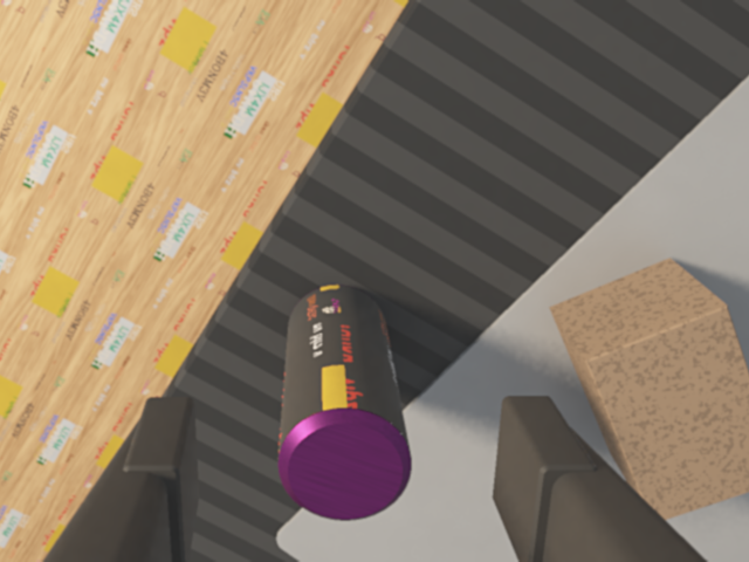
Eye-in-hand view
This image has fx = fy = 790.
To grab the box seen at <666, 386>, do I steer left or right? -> Right.
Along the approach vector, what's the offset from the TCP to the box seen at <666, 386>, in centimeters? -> 21.4 cm.
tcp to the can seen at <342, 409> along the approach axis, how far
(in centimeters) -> 15.5 cm.
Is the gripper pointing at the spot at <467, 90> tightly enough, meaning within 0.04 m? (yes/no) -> No.
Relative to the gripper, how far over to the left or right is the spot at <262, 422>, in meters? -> Left: 0.021 m.
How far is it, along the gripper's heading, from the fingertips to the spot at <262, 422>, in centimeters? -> 28.8 cm.
